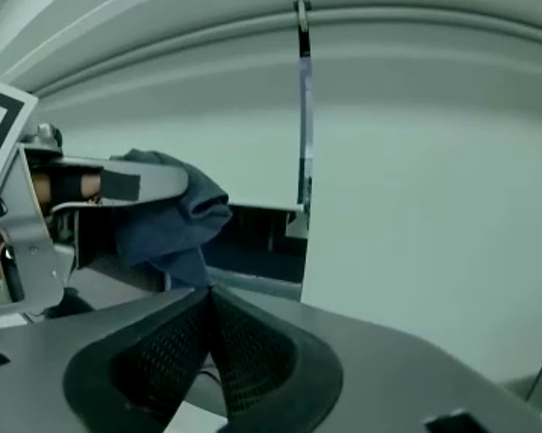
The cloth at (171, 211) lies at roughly 0.173 meters from the camera.
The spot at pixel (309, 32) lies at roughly 0.578 meters from the camera.
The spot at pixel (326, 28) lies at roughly 0.567 meters from the camera.
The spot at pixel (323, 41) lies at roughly 0.574 meters from the camera.
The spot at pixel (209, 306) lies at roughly 0.107 meters from the camera.
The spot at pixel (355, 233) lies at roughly 0.600 meters from the camera.
